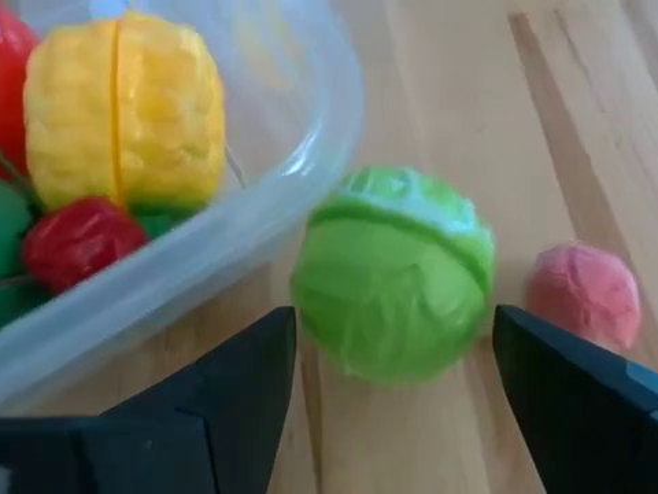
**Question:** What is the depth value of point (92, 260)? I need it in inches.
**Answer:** Approx. 3.7 inches.

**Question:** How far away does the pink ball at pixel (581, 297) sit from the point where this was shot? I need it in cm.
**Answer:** Approx. 10.7 centimeters.

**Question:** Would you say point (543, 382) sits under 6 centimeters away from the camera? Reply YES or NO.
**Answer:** NO.

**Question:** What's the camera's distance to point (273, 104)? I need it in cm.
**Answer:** Approx. 15.7 centimeters.

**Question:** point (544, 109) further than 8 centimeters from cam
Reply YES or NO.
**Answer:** YES.

